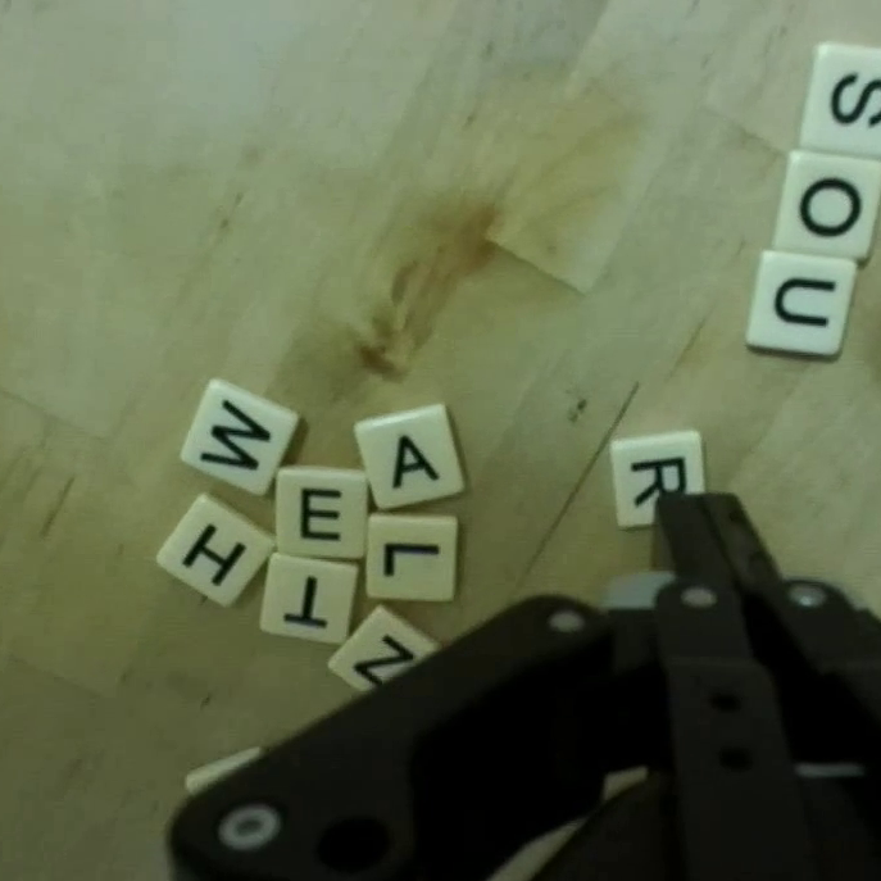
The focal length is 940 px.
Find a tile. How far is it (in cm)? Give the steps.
Location: (404, 440)
Endpoints: (365, 467), (455, 446)
Span in pixels = sqrt((455 - 365)^2 + (467 - 446)^2) = 92 px
Real span: about 1.9 cm
Depth = focal length * real span / span in pixels = 940 * 1.9 / 92 = 19.4 cm
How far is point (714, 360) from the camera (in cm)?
19.0
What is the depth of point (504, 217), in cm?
18.2
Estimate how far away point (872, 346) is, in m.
0.190
